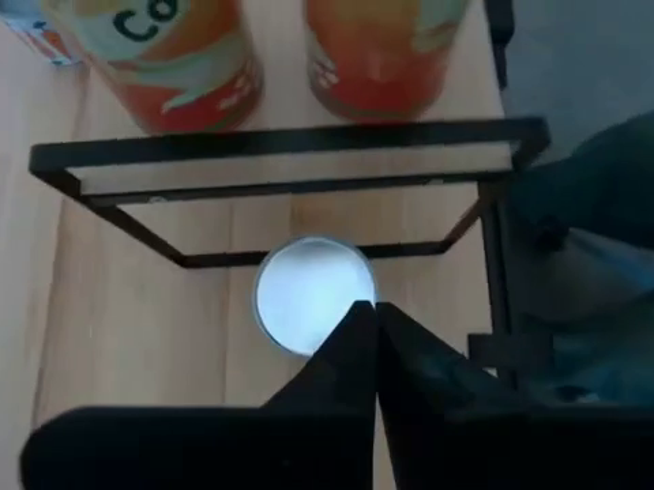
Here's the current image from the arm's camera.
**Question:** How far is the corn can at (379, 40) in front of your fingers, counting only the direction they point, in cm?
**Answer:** About 7 cm along the axis.

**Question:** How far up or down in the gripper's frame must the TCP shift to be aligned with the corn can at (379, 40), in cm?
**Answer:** It's 7 cm up.

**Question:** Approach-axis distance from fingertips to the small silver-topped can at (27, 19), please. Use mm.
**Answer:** Roughly 278 mm ahead of the tips.

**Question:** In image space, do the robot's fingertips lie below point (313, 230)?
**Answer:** Yes.

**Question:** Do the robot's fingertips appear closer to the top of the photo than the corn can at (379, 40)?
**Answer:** No.

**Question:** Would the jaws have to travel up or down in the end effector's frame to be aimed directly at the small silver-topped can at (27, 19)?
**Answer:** Move up.

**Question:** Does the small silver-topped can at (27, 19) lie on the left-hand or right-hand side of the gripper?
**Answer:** Left, I think.

